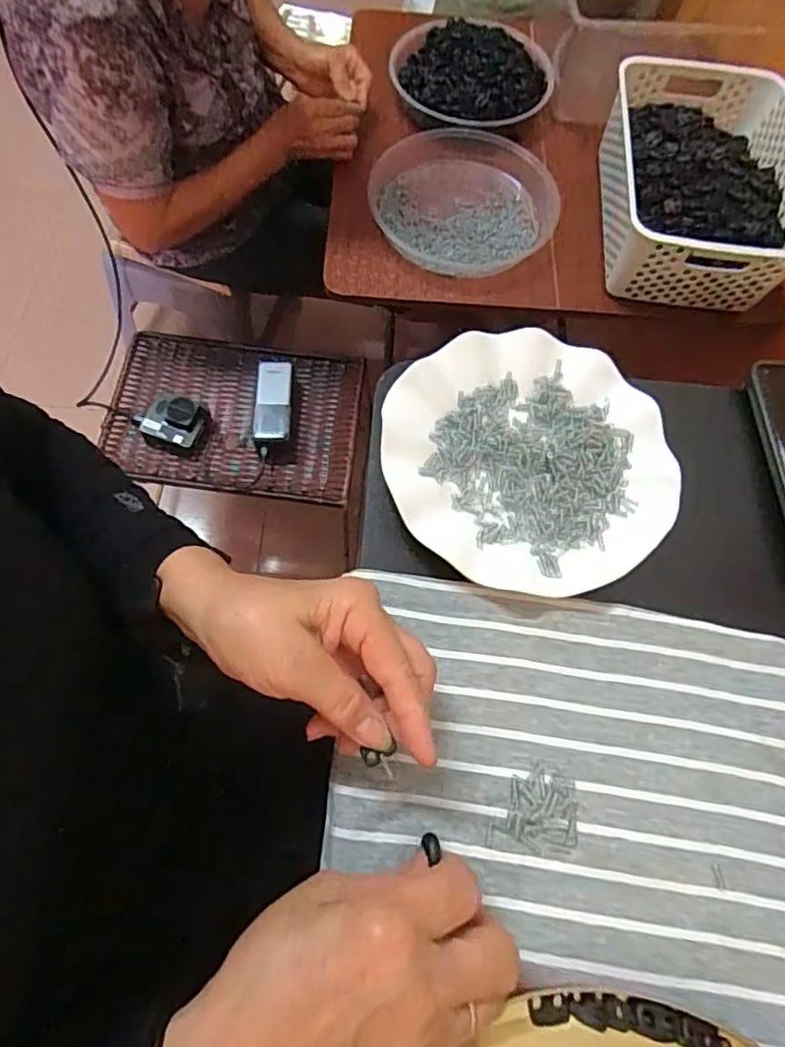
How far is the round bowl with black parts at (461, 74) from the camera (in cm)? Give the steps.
Edge pixels: (389, 74), (552, 74)
Physical size ~ 22.6 cm
Size in pixels = 552 - 389 = 163 px
Focal length ~ 610 px
Depth = focal length * physical size / size in pixels = 610 * 22.6 / 163 = 84.6 cm
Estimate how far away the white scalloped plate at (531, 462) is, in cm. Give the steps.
Edge pixels: (380, 462), (678, 462)
Physical size ~ 19.4 cm
Size in pixels = 678 - 380 = 298 px
Depth = focal length * physical size / size in pixels = 610 * 19.4 / 298 = 39.7 cm
